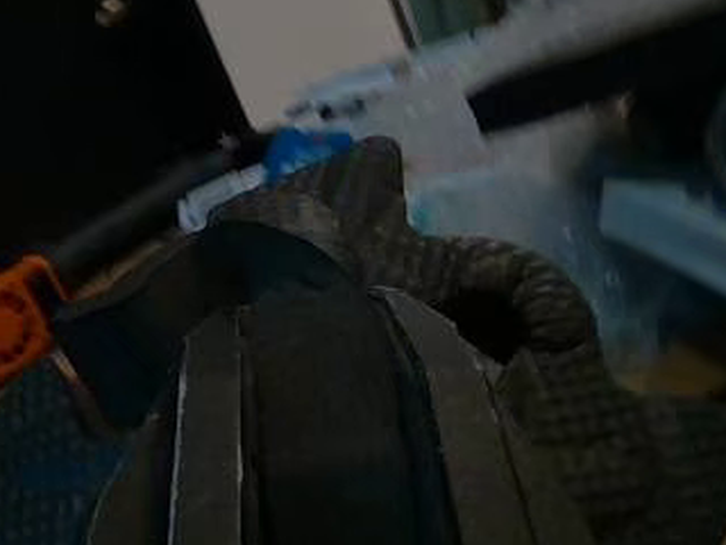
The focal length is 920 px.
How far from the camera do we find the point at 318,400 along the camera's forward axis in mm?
87

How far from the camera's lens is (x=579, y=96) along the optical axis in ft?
0.954

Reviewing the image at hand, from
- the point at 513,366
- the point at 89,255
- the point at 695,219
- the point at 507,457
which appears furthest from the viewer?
the point at 89,255

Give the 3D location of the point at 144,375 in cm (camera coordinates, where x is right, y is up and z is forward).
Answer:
(-3.2, -1.5, 13.5)

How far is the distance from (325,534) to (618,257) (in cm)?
27.1

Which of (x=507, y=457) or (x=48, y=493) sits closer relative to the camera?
(x=507, y=457)

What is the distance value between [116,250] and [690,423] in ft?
2.030

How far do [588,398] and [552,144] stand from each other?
0.252 metres

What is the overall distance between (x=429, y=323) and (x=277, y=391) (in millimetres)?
17

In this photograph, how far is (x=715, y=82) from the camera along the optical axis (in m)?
0.274

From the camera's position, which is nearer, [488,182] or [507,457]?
[507,457]

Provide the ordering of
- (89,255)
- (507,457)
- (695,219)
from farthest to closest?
1. (89,255)
2. (695,219)
3. (507,457)

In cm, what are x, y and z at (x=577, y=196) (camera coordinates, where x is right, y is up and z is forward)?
(7.6, 2.8, 34.2)

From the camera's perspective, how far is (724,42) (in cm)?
26.5

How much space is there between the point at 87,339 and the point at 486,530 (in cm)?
7.9

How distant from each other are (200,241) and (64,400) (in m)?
0.031

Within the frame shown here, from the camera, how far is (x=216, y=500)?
0.243 feet

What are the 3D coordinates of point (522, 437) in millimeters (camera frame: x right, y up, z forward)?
(14, -14, 83)

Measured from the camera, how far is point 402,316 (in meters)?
0.096

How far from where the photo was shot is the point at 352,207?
0.137 meters

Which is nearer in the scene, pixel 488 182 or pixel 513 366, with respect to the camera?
pixel 513 366

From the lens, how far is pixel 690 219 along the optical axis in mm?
290

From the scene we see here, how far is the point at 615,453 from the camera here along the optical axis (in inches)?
4.22
